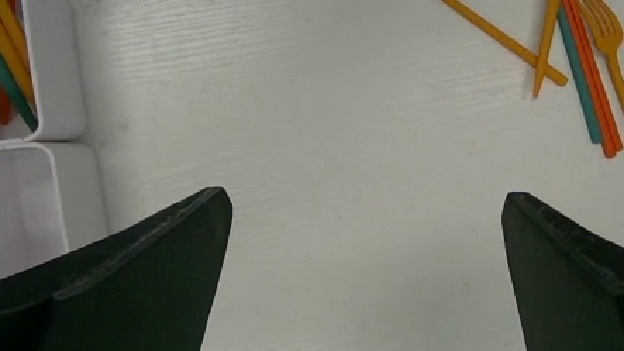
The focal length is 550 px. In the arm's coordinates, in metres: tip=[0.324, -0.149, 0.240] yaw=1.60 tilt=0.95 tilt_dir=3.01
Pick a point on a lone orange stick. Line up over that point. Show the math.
Lone orange stick: pixel (455, 3)
Spot straight below the gripper: (304, 179)
Gap right in the picture ≈ 0.102 m
Gap up in the picture ≈ 0.121 m
Picture right, in the arm's axes = (cos(yaw), sin(yaw)) = (cos(1.60), sin(1.60)) = (-0.029, 1.000)
Picture up, in the arm's axes = (-sin(yaw), cos(yaw)) = (-1.000, -0.029)
Move = gap right × picture right + gap up × picture up = 0.102 × (-0.029, 1.000) + 0.121 × (-1.000, -0.029) = (-0.124, 0.098) m
Goal = tip + move = (0.324, -0.149) + (-0.124, 0.098) = (0.200, -0.051) m
Length of the move = √((-0.124)² + 0.098²) = 0.158 m
Lined up already (within 0.02 m)? 0.158 ≥ 0.02, so no
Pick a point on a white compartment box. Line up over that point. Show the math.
White compartment box: pixel (65, 74)
Spot straight below the gripper: (304, 179)
Gap right in the picture ≈ -0.139 m
Gap up in the picture ≈ 0.061 m
Picture right, in the arm's axes = (cos(yaw), sin(yaw)) = (cos(1.60), sin(1.60)) = (-0.029, 1.000)
Picture up, in the arm's axes = (-sin(yaw), cos(yaw)) = (-1.000, -0.029)
Move = gap right × picture right + gap up × picture up = -0.139 × (-0.029, 1.000) + 0.061 × (-1.000, -0.029) = (-0.057, -0.141) m
Goal = tip + move = (0.324, -0.149) + (-0.057, -0.141) = (0.267, -0.290) m
Length of the move = √((-0.057)² + (-0.141)²) = 0.152 m
Lined up already (within 0.02 m)? 0.152 ≥ 0.02, so no
